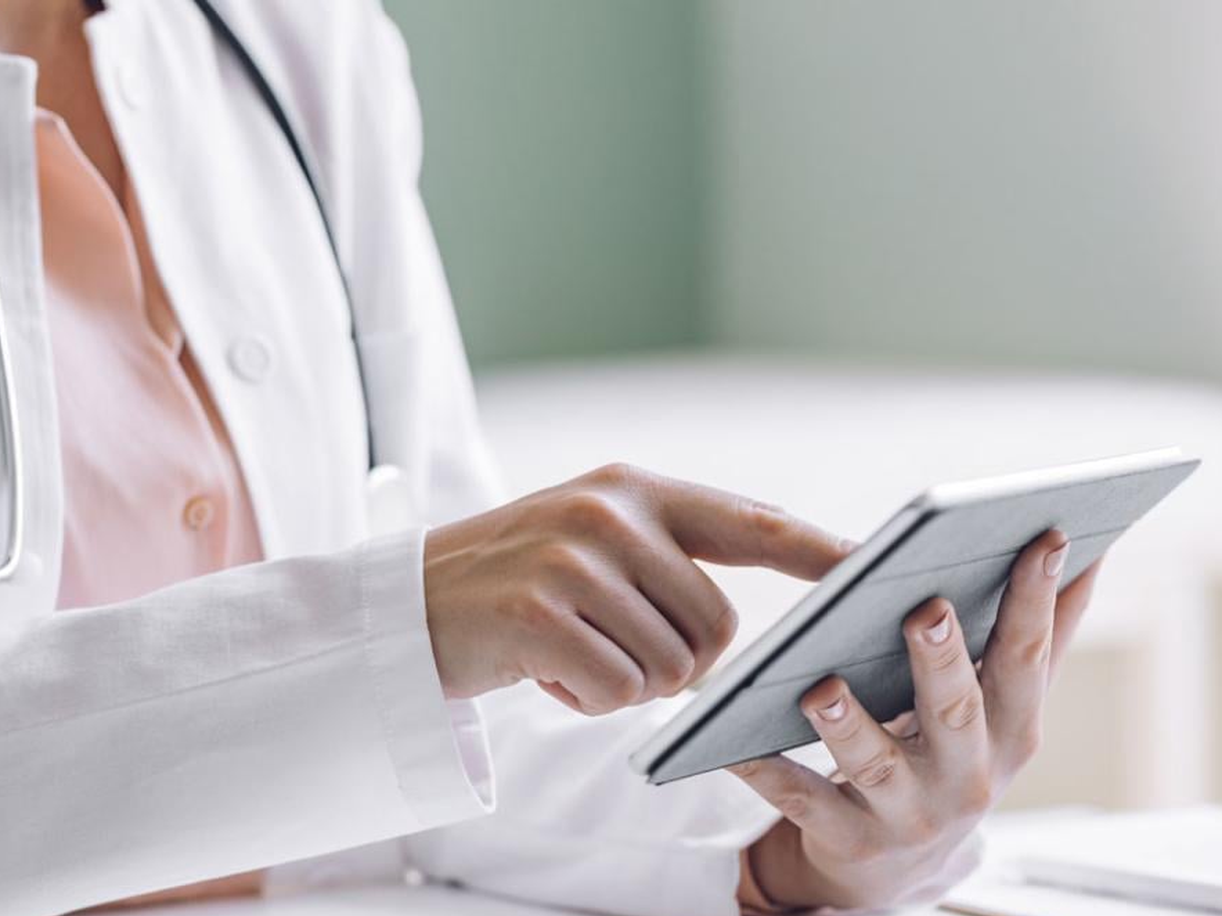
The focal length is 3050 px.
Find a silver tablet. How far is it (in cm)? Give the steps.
Pixel: (890, 590)
Edge pixels: (637, 768), (1174, 450)
Size in the image = sqrt((1174 - 637)**2 + (768 - 450)**2) = 624 px
Real size ~ 23.0 cm
Distance from the camera = focal length * real size / size in the image = 3050 * 23.0 / 624 = 112.4 cm
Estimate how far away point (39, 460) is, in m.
1.368
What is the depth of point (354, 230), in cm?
158.7
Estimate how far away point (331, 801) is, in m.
1.242
